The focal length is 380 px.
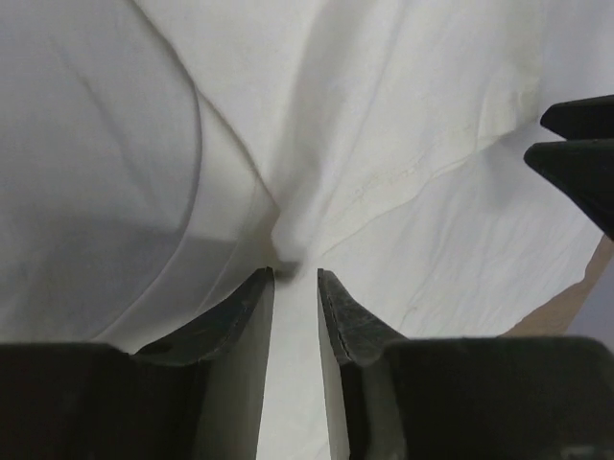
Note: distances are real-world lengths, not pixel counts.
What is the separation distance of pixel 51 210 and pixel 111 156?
0.069ft

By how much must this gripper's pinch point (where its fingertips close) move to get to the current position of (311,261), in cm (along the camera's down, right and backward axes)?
(-0.5, 0.7, -1.8)

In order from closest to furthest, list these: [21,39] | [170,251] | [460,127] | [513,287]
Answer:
[21,39]
[170,251]
[460,127]
[513,287]

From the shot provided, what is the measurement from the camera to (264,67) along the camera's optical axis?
115 millimetres

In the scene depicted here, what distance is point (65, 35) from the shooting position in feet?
0.282

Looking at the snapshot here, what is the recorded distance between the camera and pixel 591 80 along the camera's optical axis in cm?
27.1

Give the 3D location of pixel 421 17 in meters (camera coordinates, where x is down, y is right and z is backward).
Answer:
(-0.084, 0.043, -0.143)

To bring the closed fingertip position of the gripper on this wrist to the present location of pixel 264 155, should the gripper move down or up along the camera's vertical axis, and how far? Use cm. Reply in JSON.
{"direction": "up", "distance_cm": 4.4}

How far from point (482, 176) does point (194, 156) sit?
0.608 feet

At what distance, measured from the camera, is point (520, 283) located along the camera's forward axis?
0.373m

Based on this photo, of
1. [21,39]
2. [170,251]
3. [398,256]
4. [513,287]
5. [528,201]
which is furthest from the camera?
[513,287]

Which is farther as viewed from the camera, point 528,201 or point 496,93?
point 528,201

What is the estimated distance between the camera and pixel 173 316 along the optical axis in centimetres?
9.4

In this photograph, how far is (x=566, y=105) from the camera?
203 millimetres

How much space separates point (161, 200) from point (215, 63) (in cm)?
4.4

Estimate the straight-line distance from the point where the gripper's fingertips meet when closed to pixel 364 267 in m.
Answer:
0.059

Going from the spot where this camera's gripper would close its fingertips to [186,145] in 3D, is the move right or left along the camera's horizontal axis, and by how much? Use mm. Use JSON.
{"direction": "left", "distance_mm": 32}

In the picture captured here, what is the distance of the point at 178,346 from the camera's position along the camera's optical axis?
0.076 m

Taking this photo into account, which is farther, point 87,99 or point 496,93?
point 496,93

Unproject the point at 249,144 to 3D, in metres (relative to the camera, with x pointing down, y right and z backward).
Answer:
(-0.030, -0.020, -0.124)

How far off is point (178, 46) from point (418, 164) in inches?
4.78

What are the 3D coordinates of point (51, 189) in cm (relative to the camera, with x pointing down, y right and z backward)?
(-1.2, -6.7, -9.7)

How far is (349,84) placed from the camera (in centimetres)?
13.5

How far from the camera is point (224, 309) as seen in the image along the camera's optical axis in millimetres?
110

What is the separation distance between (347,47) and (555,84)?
0.186m

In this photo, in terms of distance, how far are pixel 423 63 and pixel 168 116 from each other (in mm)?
107

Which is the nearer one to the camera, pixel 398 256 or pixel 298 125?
pixel 298 125
